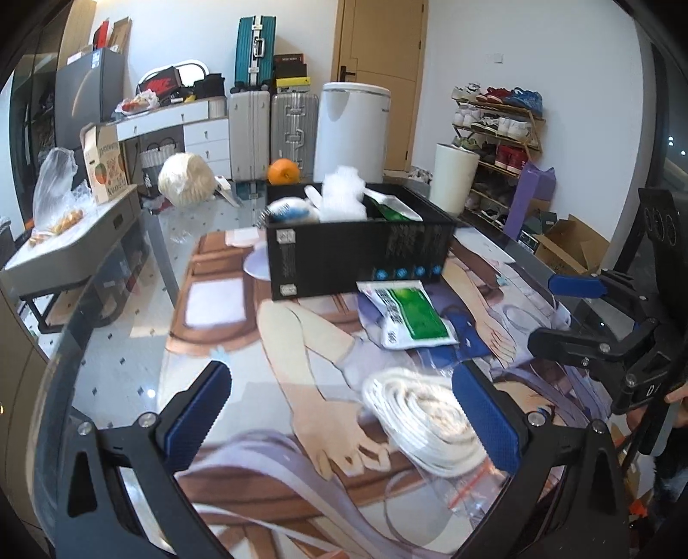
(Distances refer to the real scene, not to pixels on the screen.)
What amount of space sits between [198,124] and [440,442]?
81.67 inches

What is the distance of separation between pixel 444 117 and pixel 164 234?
246.7 centimetres

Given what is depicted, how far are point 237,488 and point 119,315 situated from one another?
0.207 metres

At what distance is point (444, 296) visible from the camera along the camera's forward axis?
0.848ft

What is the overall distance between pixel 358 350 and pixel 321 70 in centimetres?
249.5

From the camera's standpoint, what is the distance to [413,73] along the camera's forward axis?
1938 millimetres

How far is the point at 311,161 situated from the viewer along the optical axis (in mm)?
1848

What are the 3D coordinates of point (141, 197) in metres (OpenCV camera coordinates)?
(-1.684, -0.743, 1.648)

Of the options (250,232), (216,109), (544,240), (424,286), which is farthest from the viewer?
(216,109)

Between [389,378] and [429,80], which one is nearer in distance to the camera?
[389,378]

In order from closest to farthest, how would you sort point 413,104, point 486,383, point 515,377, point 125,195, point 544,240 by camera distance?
point 486,383 → point 515,377 → point 125,195 → point 544,240 → point 413,104

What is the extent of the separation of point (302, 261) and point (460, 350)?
0.151 meters

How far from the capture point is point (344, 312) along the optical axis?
9.01 inches

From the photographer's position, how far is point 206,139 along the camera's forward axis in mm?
1495

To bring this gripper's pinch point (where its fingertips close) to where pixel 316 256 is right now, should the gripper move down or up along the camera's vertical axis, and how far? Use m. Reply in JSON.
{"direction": "up", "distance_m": 0.059}

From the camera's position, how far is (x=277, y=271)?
21.3 centimetres

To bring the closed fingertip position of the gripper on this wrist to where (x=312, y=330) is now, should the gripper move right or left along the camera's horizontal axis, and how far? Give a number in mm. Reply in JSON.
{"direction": "left", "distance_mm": 24}

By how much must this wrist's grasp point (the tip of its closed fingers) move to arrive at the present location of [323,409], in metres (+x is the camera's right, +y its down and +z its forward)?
(-0.012, 0.043, 0.024)

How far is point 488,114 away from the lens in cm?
130.8

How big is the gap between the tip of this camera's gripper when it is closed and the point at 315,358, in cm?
6.2

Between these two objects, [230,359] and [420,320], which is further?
[420,320]

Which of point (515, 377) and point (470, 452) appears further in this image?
point (515, 377)

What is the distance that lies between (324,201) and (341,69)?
244.4cm

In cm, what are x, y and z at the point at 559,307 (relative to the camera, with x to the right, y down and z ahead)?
(28.3, 2.9, 25.9)

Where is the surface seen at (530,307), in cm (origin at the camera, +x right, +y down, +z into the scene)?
(22.3, 2.5, 25.4)

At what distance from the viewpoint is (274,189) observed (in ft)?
0.905

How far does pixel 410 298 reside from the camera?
0.776 ft
